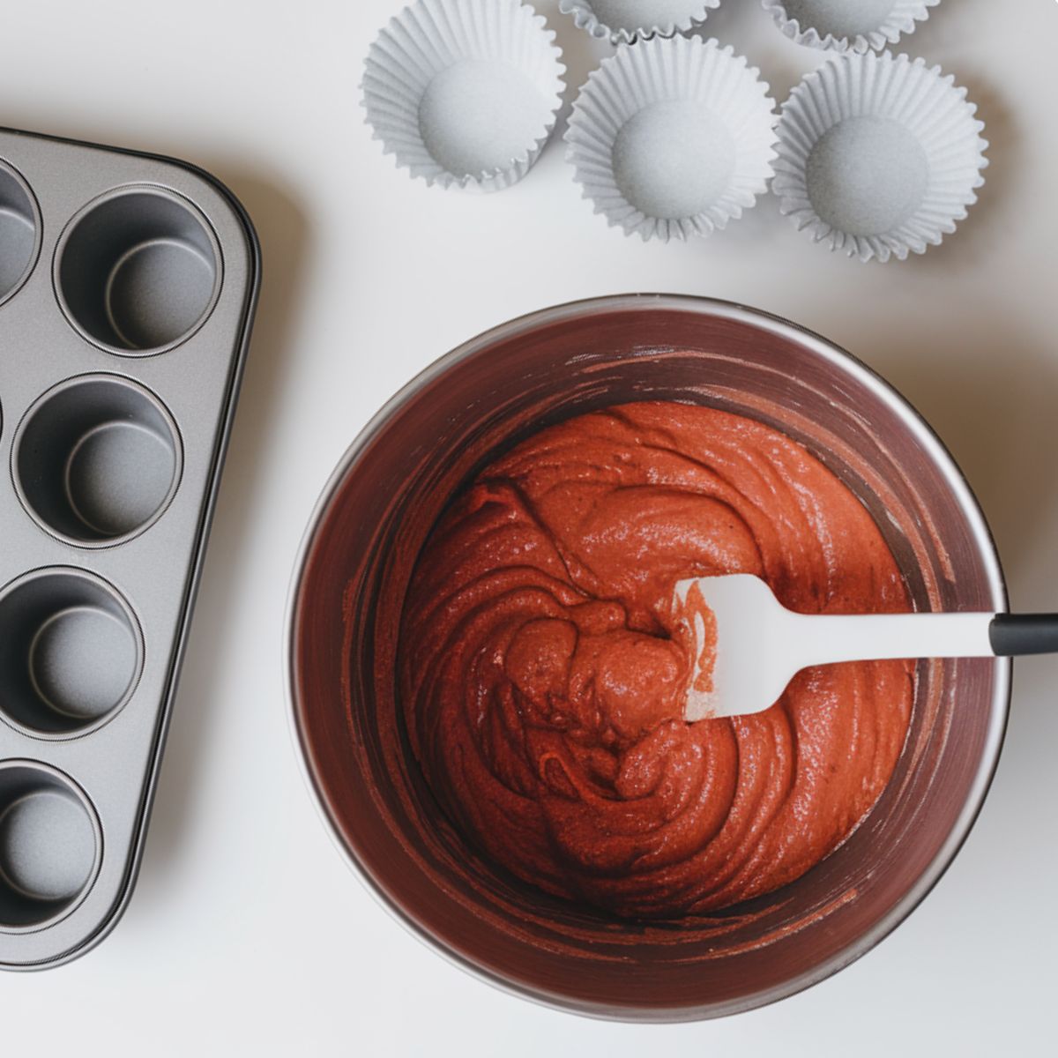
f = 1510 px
distance from camera to the white cupcake liner seen at <672, 138> (inches)	22.6
which farther the bowl rim or the pleated cupcake liner seen at <879, 157>	pleated cupcake liner
the surface at <604, 738> distance from lens (inches)	21.4
distance from the muffin tin cavity seen at <96, 459> to the white cupcake liner seen at <672, 138> (inches)	10.1
sensor-to-muffin tin cavity seen at <96, 459> distance (inches)	23.6
distance from camera to the surface at <37, 667> (inches)	23.4
